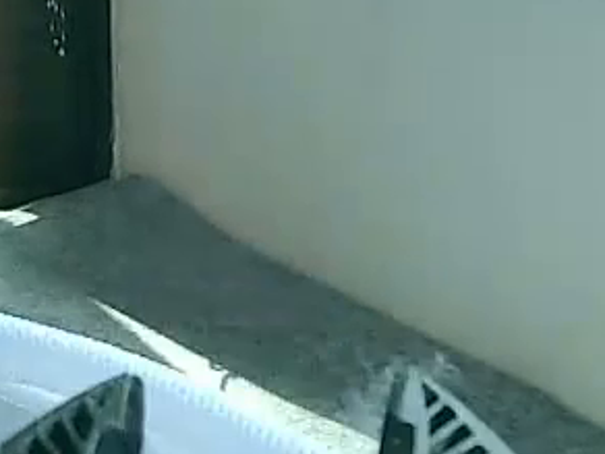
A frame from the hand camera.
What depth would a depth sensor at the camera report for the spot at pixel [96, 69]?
About 70.4 cm.
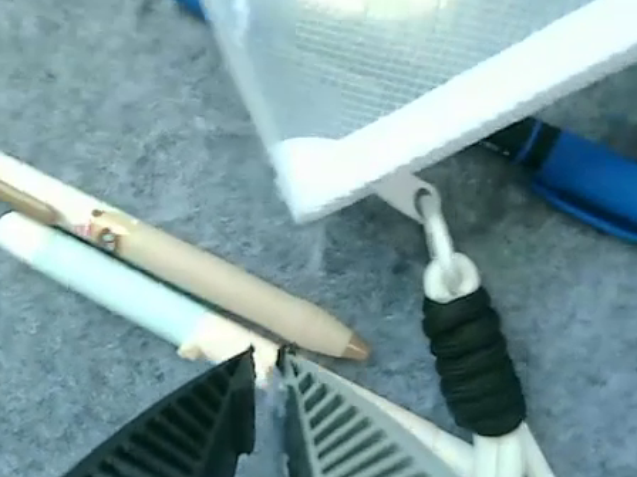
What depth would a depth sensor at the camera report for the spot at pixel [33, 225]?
About 16.7 cm.
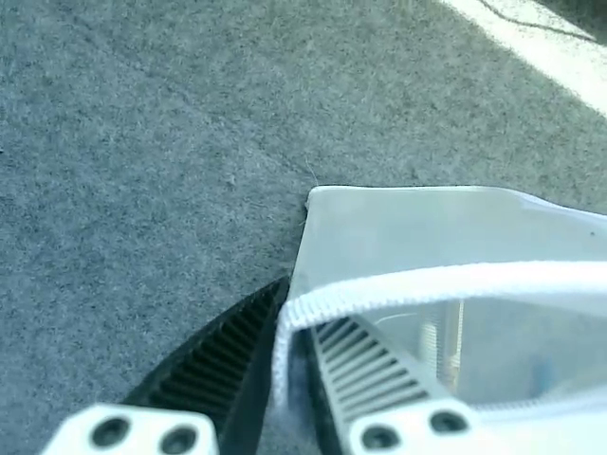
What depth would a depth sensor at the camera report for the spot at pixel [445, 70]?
About 30.5 cm.
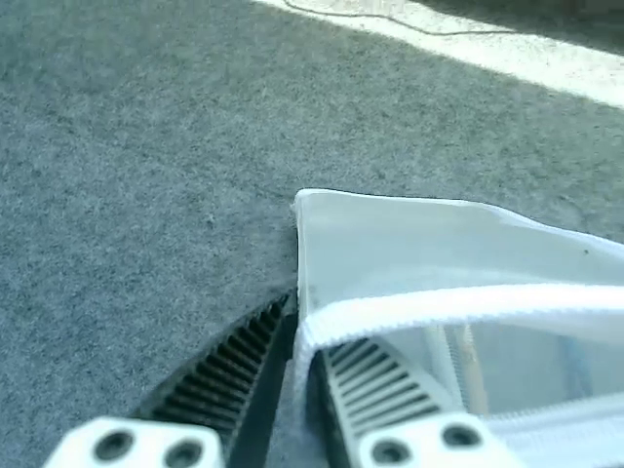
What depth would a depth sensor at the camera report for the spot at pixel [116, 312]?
About 30.1 cm.
